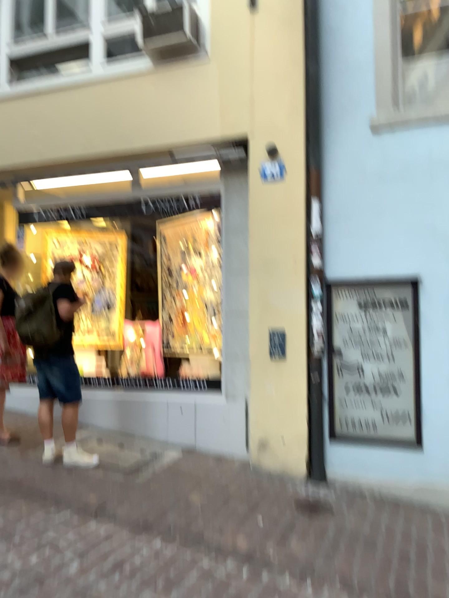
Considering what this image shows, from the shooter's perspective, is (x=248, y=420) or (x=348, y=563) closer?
(x=348, y=563)

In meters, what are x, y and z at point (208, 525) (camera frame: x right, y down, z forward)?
(-0.10, 1.58, 3.37)

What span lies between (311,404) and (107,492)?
1.74 m

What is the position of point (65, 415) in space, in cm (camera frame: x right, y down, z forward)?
(-132, 103, 416)

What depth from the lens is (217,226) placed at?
4.78 metres

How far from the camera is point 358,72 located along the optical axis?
171 inches

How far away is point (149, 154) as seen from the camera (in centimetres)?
478

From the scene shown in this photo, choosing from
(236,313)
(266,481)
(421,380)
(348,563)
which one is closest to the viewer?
(348,563)

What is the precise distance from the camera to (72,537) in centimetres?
299

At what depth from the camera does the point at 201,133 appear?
15.3ft

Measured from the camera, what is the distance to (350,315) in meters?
4.16

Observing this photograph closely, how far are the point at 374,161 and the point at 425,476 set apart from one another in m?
2.57

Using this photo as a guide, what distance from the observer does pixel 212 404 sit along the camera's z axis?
4.63 m

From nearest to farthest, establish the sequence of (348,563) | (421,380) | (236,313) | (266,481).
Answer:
(348,563)
(421,380)
(266,481)
(236,313)

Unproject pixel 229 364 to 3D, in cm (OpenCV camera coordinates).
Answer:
(5, 67, 466)

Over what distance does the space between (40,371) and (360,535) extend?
108 inches

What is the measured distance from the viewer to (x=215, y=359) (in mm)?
4797

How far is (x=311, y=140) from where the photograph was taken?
14.1 feet

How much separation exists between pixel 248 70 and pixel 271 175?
1036mm

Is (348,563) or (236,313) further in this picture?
(236,313)

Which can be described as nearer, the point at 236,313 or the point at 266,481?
the point at 266,481

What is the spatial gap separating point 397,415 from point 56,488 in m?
2.67

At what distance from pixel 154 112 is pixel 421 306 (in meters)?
3.00
